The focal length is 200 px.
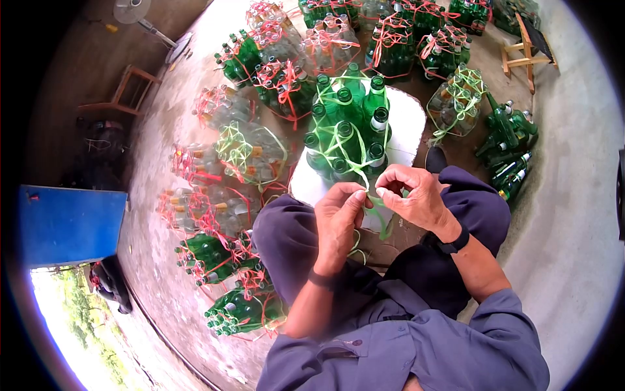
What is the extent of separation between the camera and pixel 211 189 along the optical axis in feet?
2.53

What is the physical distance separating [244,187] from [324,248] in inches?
29.19

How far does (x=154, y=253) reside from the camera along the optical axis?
3.665 feet

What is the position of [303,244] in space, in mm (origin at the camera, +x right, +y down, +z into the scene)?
(-41, 89, 354)

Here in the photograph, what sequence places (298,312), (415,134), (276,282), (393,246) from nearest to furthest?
1. (298,312)
2. (276,282)
3. (415,134)
4. (393,246)

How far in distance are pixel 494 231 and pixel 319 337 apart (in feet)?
1.29

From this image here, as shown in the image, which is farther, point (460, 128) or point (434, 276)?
point (460, 128)

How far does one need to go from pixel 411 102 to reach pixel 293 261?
0.57 metres

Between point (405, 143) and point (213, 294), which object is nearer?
point (405, 143)

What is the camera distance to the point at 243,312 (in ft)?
2.34

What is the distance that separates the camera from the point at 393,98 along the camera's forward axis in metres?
0.56

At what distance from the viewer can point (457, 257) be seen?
0.913 ft

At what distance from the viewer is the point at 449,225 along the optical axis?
10.42 inches

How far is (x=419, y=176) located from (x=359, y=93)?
0.957 feet

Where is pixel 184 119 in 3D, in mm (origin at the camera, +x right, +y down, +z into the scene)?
(-1006, -541, 1087)

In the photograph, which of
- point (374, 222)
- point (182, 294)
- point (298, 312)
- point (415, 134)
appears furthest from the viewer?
point (182, 294)

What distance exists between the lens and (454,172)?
454 mm

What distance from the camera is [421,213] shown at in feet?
0.85

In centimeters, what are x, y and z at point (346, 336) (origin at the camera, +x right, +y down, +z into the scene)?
(3.7, 25.5, 29.6)

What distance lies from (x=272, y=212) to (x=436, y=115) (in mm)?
683

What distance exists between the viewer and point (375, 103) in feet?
1.40

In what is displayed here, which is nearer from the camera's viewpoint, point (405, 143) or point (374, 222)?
point (405, 143)

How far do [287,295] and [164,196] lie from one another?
2.894ft
